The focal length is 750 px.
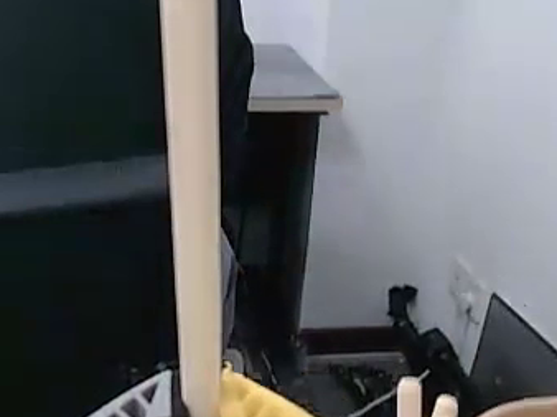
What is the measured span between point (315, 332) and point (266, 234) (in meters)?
0.26

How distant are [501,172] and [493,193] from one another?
0.05 metres

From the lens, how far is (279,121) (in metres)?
1.62

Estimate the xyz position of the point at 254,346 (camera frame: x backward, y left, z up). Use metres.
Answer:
(-1.723, 0.055, -0.322)

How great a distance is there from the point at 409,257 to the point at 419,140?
27.0 centimetres

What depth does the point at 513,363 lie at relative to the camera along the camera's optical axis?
52.15 inches

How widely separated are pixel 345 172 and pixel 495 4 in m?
0.46

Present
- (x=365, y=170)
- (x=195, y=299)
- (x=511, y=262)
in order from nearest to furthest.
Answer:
1. (x=195, y=299)
2. (x=511, y=262)
3. (x=365, y=170)

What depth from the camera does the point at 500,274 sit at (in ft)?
4.47

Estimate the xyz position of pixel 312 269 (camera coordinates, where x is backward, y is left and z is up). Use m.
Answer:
(-1.725, -0.078, -0.141)

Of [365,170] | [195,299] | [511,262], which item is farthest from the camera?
[365,170]

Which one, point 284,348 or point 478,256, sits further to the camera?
point 284,348

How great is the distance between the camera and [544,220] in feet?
4.02

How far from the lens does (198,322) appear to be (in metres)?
0.12

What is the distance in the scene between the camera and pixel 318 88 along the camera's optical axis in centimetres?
146.8

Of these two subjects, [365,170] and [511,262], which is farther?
[365,170]

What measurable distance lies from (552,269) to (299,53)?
2.433 ft

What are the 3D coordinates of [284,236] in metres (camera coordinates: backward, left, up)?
(-1.713, -0.013, -0.064)

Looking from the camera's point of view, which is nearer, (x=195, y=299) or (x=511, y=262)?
(x=195, y=299)

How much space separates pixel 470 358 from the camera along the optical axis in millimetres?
1481

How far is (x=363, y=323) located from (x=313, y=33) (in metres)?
0.67

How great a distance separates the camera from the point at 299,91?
4.726 ft

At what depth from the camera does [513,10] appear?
4.278 feet
